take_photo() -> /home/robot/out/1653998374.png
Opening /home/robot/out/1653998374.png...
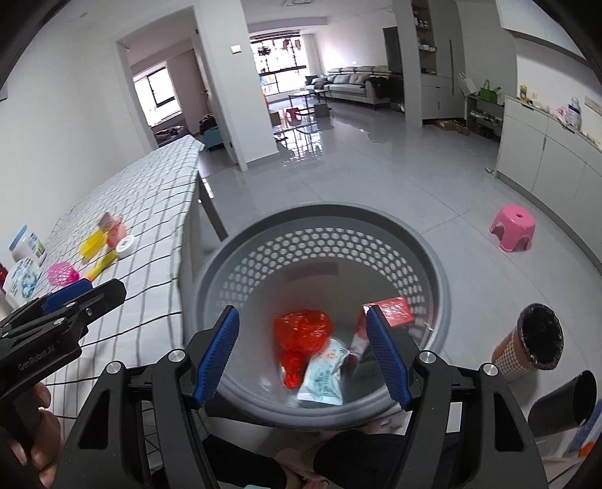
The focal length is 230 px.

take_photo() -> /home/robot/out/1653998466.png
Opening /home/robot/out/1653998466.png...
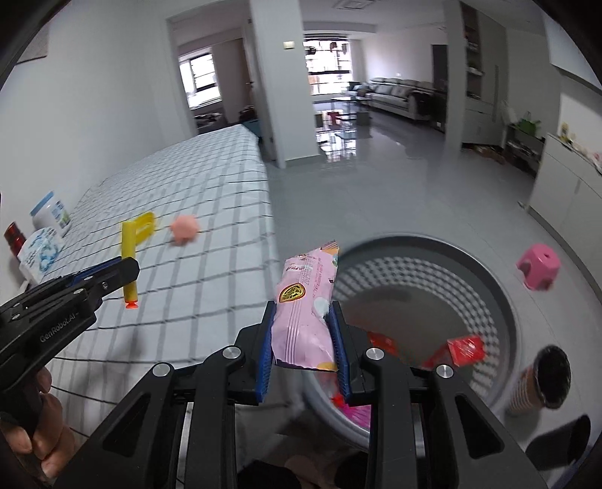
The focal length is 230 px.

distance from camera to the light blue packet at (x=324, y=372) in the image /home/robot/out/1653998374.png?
roughly 32.1 centimetres

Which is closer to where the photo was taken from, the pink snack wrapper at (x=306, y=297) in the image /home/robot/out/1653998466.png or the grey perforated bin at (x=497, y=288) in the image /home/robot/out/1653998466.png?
the pink snack wrapper

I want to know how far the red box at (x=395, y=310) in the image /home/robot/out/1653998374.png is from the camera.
roughly 23.1 centimetres

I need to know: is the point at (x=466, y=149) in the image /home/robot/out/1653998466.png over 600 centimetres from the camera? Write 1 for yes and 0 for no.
0

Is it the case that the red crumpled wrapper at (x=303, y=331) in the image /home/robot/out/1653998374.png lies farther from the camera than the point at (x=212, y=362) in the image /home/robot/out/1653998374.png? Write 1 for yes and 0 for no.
1

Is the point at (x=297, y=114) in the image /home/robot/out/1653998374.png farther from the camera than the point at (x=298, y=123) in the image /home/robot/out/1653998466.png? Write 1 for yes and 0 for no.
1

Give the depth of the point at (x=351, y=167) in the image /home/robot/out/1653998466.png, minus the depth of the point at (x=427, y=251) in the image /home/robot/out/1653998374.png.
191.5 centimetres

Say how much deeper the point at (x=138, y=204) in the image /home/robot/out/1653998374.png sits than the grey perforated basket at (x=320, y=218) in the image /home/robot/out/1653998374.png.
roughly 9.3 centimetres

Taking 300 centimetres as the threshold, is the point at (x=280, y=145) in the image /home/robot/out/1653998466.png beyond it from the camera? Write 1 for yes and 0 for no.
0

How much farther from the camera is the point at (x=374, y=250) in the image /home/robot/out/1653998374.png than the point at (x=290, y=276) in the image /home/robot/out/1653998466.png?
17.1 centimetres

